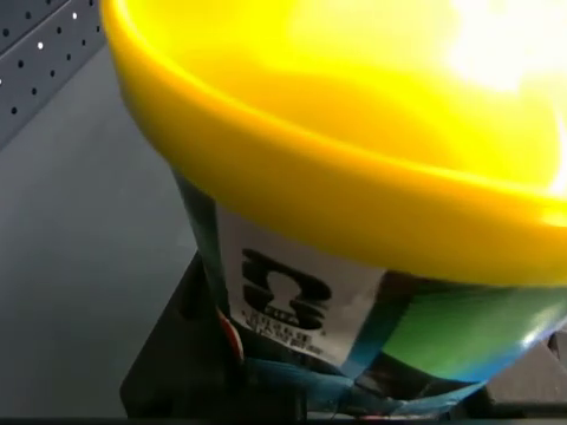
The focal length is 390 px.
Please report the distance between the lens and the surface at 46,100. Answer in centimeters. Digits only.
33
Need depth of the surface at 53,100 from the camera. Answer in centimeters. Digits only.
34
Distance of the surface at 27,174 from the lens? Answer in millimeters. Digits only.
287
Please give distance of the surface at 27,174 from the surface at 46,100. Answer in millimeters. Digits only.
79
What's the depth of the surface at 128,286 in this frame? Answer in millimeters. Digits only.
240
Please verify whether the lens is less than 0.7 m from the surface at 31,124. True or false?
True
